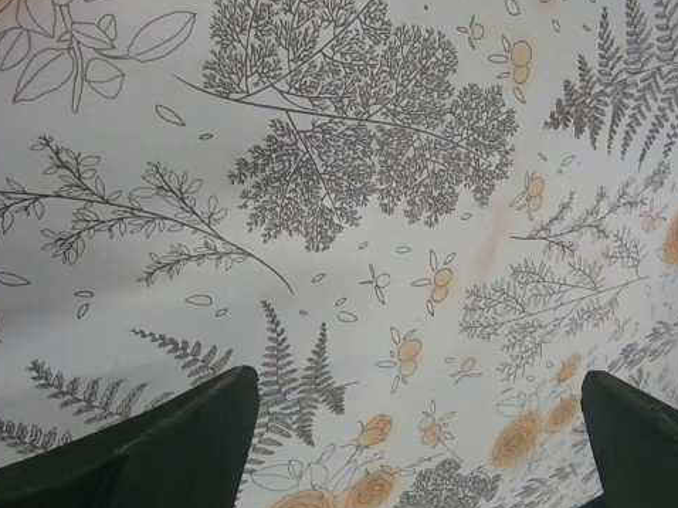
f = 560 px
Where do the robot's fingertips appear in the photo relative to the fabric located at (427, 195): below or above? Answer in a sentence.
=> The robot's fingertips appear below the fabric located at (427, 195) in the photo.
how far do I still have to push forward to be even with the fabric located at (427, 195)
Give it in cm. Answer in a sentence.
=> Measured along the approach axis, the fingertips are short of the fabric located at (427, 195) by 9.7 cm.
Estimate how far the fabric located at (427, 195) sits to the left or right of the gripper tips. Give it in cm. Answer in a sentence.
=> The side-to-side move that centers the gripper on the fabric located at (427, 195) is 0.2 cm right.
